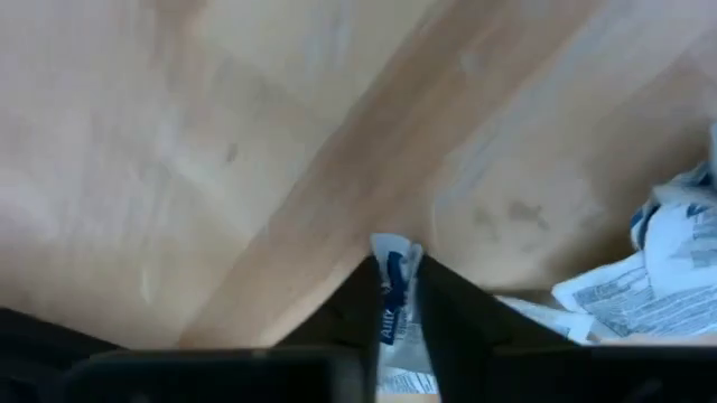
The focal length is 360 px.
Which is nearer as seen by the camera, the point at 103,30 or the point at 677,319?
the point at 103,30

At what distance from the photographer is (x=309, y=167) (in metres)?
0.087

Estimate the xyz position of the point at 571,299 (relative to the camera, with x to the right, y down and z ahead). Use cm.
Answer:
(6.0, 2.7, 10.3)

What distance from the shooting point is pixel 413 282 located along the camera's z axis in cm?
10.3

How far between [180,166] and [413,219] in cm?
6.0

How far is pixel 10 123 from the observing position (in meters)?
0.080

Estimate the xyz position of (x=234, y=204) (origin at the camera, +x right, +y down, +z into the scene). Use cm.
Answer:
(-3.3, 0.0, 9.4)

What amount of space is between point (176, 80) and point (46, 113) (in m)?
0.032

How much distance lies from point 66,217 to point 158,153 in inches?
1.43

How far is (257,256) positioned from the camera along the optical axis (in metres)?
0.105

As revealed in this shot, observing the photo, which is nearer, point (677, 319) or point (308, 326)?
point (308, 326)

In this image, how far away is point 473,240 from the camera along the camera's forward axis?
101mm

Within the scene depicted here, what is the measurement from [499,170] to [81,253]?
11.8cm

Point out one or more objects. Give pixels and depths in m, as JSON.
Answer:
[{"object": "papery white packet", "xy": [391, 301], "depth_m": 0.102}]

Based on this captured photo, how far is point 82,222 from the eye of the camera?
9.7cm

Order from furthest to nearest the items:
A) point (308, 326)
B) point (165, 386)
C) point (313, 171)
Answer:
point (313, 171), point (308, 326), point (165, 386)

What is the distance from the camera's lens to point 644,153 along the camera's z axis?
8.5 centimetres

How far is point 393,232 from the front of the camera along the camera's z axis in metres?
0.099
